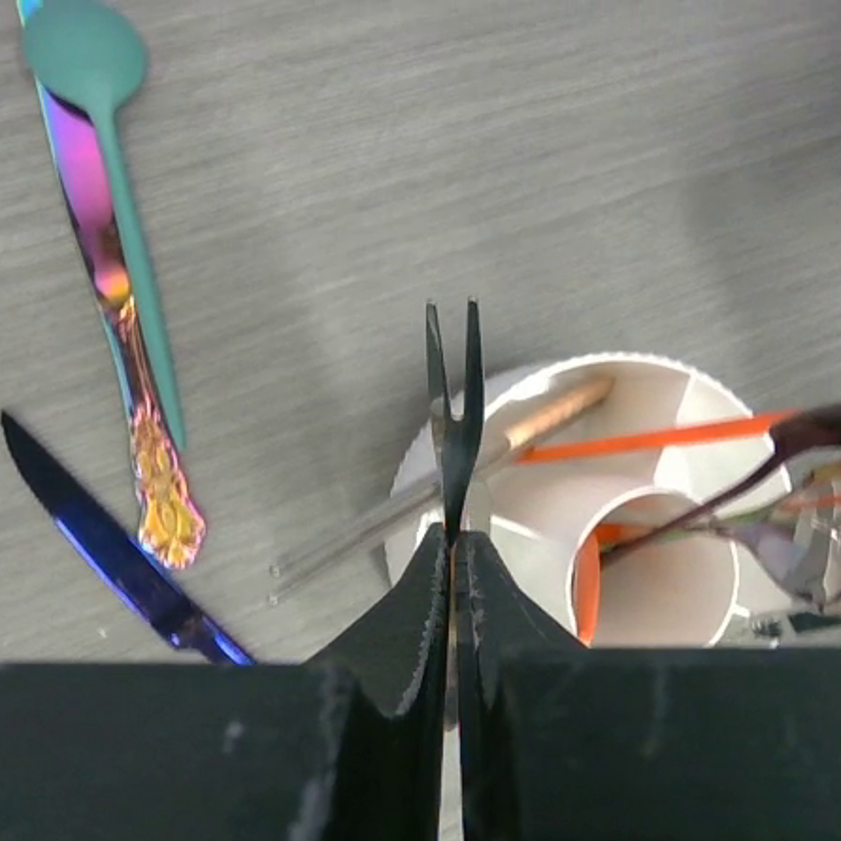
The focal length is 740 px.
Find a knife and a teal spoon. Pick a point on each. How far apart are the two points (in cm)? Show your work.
Knife: at (93, 532), depth ≈ 29.8 cm
Teal spoon: at (85, 55), depth ≈ 27.6 cm
Difference in the image plane ≈ 18.2 cm
Depth difference = 29.8 − 27.6 = 2.2 cm
Total distance = √(difference in the image plane² + depth difference²) = √(18.2² + 2.2²) = 18.3 cm
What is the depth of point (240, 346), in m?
0.309
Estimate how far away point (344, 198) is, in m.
0.316
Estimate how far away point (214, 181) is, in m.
0.301
